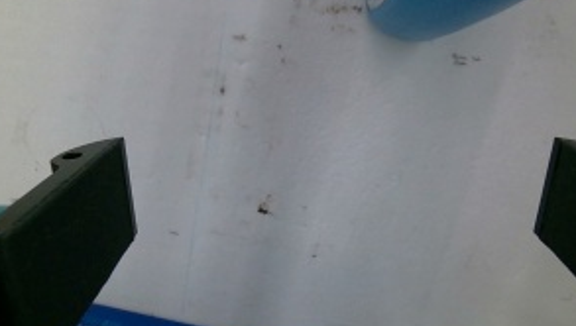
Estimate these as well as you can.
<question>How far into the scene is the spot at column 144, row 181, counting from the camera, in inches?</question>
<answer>The spot at column 144, row 181 sits about 10.4 inches away.</answer>
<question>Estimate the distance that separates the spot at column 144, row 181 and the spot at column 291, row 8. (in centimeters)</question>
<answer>13.6 centimeters</answer>
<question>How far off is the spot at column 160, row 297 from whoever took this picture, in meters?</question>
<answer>I'd say 0.279 meters.</answer>
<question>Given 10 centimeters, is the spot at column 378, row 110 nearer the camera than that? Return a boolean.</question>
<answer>false</answer>
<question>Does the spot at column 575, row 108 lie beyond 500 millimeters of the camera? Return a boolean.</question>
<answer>false</answer>
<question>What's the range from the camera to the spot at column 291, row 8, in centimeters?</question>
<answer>Somewhere near 23.8 centimeters.</answer>
